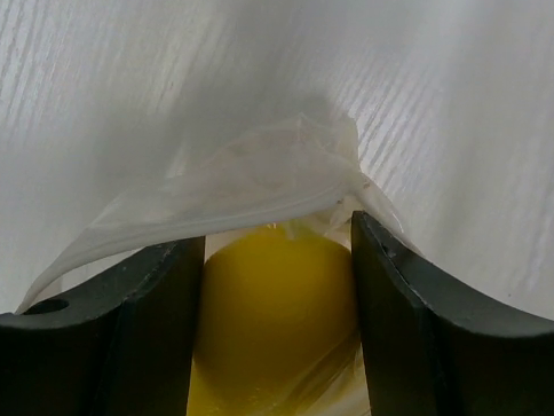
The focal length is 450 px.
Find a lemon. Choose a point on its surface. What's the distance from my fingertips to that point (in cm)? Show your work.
Where the fingertips would meet: at (280, 219), depth ≈ 14.9 cm
Lemon: at (277, 323), depth ≈ 11.4 cm
Forward = object depth − fingertip depth = 11.4 − 14.9 = -3.5 cm
Right of the fingertips ≈ 0.0 cm
Down from the fingertips ≈ 2.2 cm
Total distance = √(forward² + right² + down²) = √((-3.5)² + 0.0² + 2.2²) = 4.1 cm
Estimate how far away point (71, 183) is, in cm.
17.7
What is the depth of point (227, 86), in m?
0.172
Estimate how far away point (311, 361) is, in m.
0.116
